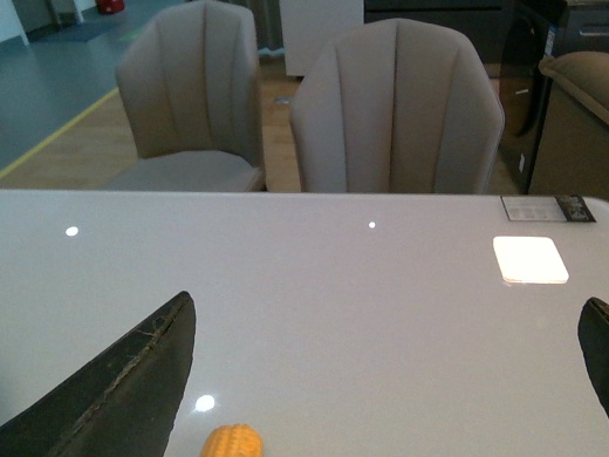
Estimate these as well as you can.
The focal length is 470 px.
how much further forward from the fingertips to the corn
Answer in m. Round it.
0.15 metres
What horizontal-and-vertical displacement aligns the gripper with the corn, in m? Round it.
0.10 metres to the left, then 0.29 metres down
